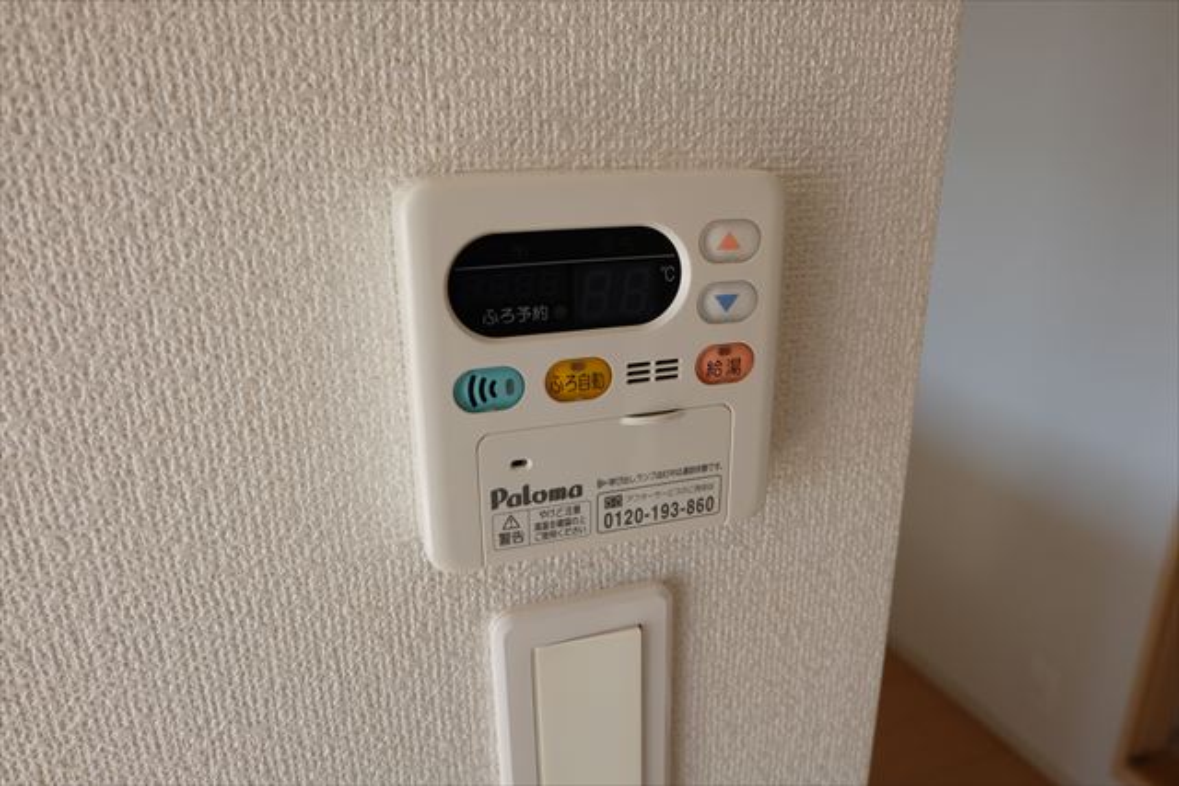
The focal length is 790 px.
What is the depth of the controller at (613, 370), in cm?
25.6
